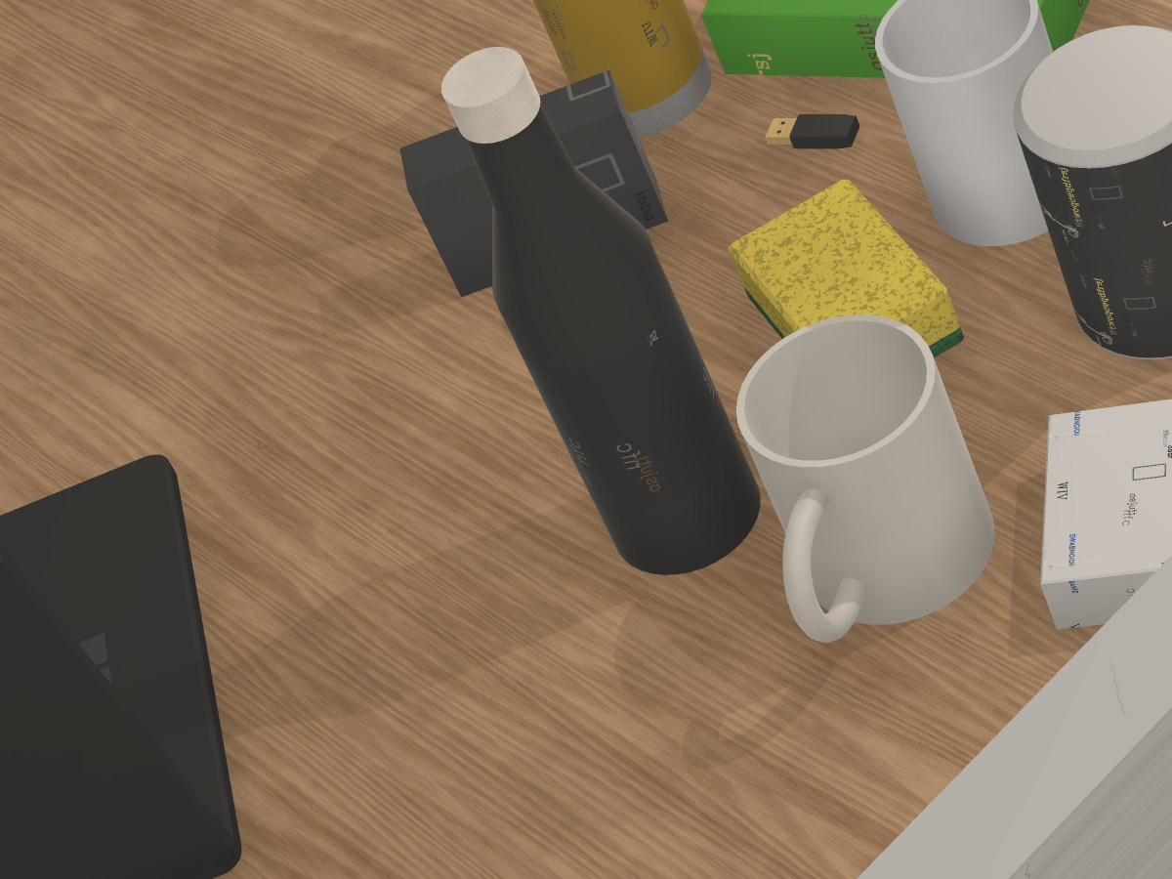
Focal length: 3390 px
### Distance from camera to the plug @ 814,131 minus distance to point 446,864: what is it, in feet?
0.6 feet.

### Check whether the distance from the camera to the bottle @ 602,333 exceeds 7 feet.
Nope.

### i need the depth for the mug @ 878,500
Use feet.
3.9 feet.

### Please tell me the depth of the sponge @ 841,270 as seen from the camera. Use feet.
4.4 feet.

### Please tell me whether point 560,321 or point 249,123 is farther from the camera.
Point 249,123.

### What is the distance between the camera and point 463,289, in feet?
4.7 feet.

